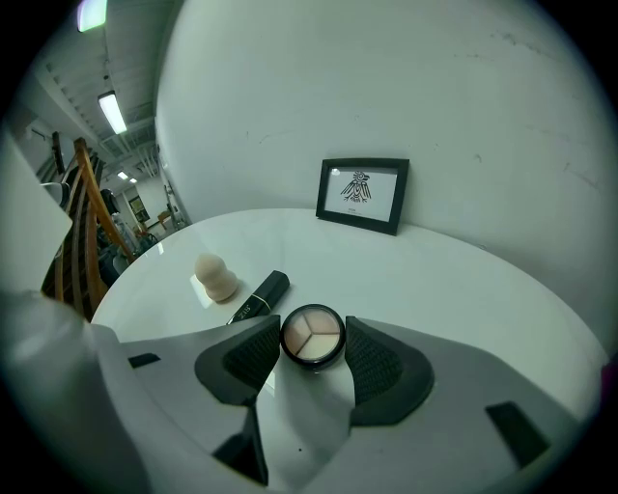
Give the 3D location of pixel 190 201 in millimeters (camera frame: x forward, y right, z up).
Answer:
(1382, -1367, 534)

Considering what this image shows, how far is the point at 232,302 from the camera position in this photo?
153mm

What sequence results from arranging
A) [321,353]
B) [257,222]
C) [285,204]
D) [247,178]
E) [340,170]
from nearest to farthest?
1. [321,353]
2. [340,170]
3. [257,222]
4. [285,204]
5. [247,178]

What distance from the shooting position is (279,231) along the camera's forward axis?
0.27 meters

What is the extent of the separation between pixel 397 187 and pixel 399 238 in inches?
3.02

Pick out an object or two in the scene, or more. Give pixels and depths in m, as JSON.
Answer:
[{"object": "tube", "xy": [258, 297], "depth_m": 0.129}, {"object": "compact", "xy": [312, 332], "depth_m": 0.102}]

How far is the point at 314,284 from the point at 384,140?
0.23 m

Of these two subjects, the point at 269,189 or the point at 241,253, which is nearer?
the point at 241,253

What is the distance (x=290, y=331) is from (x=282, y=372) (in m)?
0.03

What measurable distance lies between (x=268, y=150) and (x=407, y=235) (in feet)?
1.21

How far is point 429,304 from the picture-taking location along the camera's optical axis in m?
0.11

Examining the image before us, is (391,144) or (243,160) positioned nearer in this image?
(391,144)

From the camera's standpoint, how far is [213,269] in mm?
137

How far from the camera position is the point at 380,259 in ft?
0.57

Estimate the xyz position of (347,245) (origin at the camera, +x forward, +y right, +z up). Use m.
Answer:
(0.208, 0.055, 0.002)

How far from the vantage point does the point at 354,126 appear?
194mm

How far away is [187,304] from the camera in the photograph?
0.15 meters

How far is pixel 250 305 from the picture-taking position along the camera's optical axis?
4.82 inches
